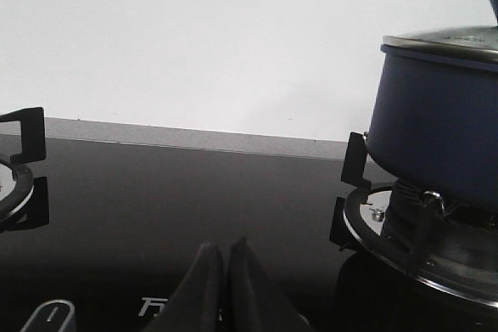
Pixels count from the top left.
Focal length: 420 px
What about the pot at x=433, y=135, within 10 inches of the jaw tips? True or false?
True.
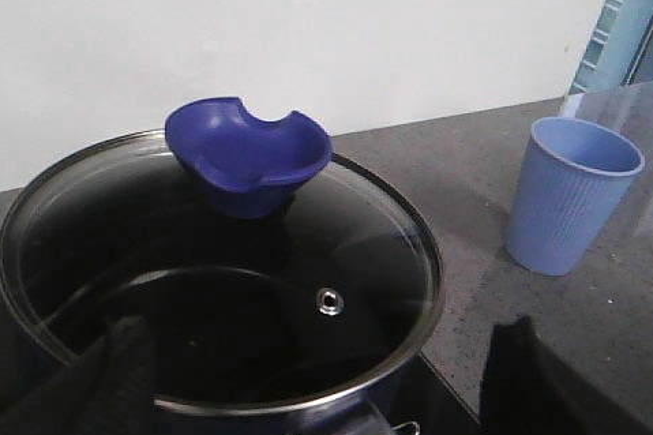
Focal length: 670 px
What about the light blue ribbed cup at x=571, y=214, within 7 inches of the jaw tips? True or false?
False.
